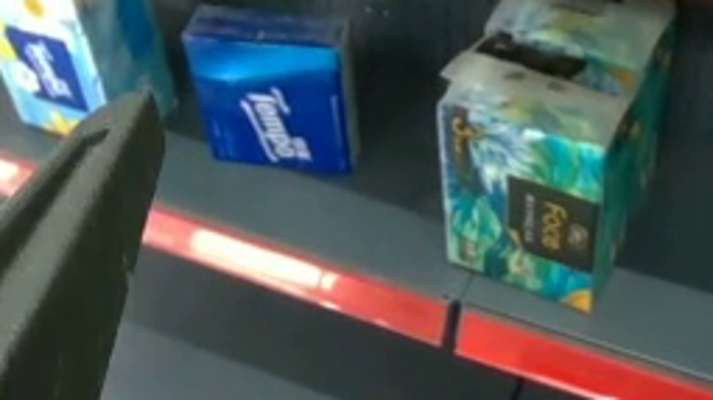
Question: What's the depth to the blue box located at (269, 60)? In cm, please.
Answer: 79.9

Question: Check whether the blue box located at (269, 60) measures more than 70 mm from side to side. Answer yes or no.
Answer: Yes

